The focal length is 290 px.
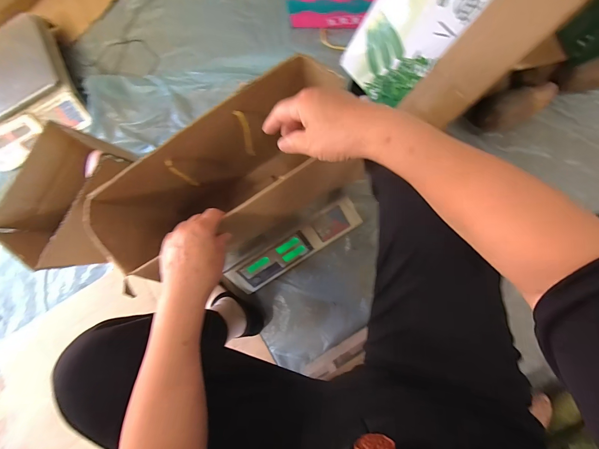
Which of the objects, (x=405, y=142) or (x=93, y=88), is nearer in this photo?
(x=405, y=142)

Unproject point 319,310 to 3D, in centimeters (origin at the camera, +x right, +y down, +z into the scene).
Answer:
(4.8, 21.1, 71.2)

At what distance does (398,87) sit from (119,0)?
87.8cm

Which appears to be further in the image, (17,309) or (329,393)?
(17,309)

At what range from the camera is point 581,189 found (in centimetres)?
66.9

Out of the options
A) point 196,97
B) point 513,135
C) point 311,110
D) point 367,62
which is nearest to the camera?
point 311,110

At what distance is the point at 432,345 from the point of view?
0.331 m

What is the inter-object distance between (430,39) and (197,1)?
2.198ft

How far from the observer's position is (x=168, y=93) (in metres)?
0.802

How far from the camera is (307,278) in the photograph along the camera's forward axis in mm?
717

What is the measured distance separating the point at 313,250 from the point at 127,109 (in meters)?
0.664

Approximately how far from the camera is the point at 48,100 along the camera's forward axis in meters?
0.813

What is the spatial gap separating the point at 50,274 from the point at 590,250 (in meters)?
1.133

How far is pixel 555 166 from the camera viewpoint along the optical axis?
2.167ft

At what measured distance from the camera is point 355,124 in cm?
23.6

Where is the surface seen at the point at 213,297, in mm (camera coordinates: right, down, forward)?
(-194, 166, 660)

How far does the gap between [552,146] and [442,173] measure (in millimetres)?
647

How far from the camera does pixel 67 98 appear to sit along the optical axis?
795 mm

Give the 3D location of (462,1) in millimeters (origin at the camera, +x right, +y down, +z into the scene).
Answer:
(257, -353, 459)

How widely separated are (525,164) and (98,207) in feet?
2.871

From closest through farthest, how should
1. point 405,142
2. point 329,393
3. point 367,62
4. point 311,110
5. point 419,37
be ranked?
point 405,142 → point 311,110 → point 329,393 → point 419,37 → point 367,62

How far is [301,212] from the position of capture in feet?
2.080

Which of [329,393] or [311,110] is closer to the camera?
[311,110]
